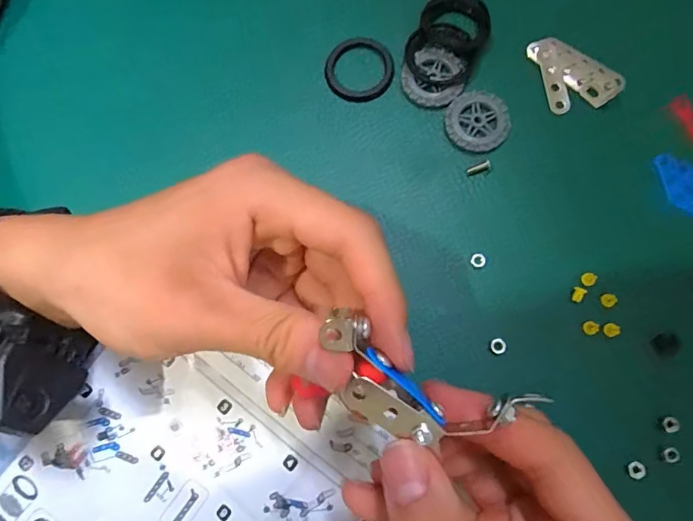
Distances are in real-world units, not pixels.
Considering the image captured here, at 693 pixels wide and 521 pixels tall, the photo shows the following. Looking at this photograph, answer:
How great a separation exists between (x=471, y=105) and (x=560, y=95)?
4.9 cm

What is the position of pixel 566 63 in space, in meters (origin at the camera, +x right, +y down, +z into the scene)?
(0.119, -0.107, 0.258)

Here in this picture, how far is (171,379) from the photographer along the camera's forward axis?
0.232 m

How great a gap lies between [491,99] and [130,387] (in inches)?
9.24

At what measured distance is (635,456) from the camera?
0.218 meters

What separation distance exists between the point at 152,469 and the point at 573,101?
0.927 feet

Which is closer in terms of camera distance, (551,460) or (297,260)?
(551,460)

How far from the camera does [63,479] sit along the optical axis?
0.734 feet

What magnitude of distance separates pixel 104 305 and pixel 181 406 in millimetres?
84

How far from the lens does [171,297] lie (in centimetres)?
15.5

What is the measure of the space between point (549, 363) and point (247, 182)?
0.543 feet

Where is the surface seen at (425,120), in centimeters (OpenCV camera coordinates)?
(4.2, -7.5, 25.6)

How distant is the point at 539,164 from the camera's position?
24.9 centimetres

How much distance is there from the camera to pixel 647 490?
0.214 metres

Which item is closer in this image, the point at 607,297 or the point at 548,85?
the point at 607,297

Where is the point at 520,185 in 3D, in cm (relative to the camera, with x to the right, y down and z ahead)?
(9.1, -3.9, 24.8)

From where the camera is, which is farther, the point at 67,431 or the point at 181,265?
the point at 67,431

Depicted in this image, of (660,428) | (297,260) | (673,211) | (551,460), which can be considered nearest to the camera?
(551,460)

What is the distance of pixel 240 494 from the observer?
0.711 ft

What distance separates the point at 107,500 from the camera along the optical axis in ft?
0.728

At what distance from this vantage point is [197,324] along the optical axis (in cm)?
15.6

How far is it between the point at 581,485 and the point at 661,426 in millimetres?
102

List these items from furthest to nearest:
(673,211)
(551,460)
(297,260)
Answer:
(673,211) → (297,260) → (551,460)
